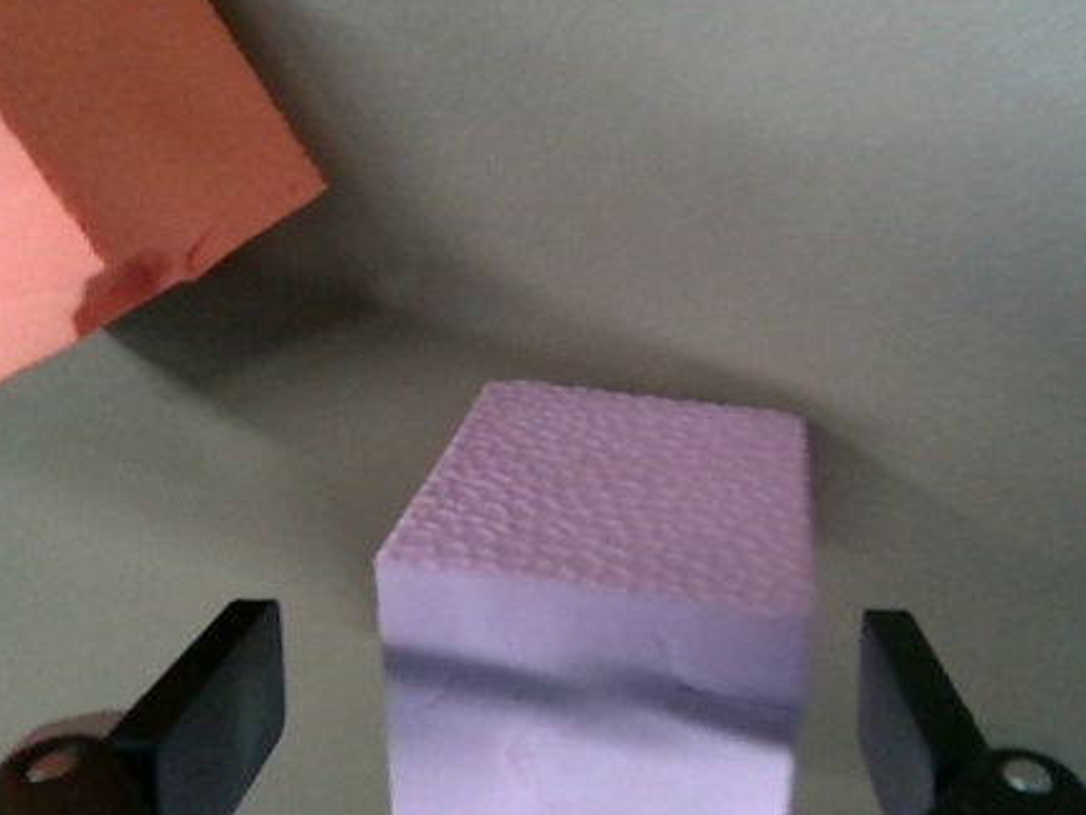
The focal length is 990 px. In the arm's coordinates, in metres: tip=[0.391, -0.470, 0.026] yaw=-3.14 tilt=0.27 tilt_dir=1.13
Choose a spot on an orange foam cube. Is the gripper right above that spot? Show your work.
Orange foam cube: at (49, 135)
Spot straight below the gripper: (572, 659)
Gap right in the image ≈ -0.061 m
Gap up in the image ≈ 0.091 m
Image right, in the arm's axes = (cos(yaw), sin(yaw)) = (cos(-3.14), sin(-3.14)) = (-1.000, -0.002)
Image up, in the arm's axes = (-sin(yaw), cos(yaw)) = (0.002, -1.000)
Move = gap right × image right + gap up × image up = -0.061 × (-1.000, -0.002) + 0.091 × (0.002, -1.000) = (0.061, -0.091) m
Target = tip + move = (0.391, -0.470) + (0.061, -0.091) = (0.452, -0.561) m
Length of the move = √(0.061² + (-0.091)²) = 0.110 m
Lined up (within 0.02 m)? 0.110 ≥ 0.02, so no
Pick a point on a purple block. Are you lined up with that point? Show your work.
Purple block: at (595, 569)
Spot straight below the gripper: (572, 659)
Gap right in the image ≈ 0.008 m
Gap up in the image ≈ 0.033 m
Image right, in the arm's axes = (cos(yaw), sin(yaw)) = (cos(-3.14), sin(-3.14)) = (-1.000, -0.002)
Image up, in the arm's axes = (-sin(yaw), cos(yaw)) = (0.002, -1.000)
Move = gap right × image right + gap up × image up = 0.008 × (-1.000, -0.002) + 0.033 × (0.002, -1.000) = (-0.008, -0.033) m
Target = tip + move = (0.391, -0.470) + (-0.008, -0.033) = (0.383, -0.503) m
Length of the move = √((-0.008)² + (-0.033)²) = 0.034 m
Lined up (within 0.02 m)? 0.034 ≥ 0.02, so no
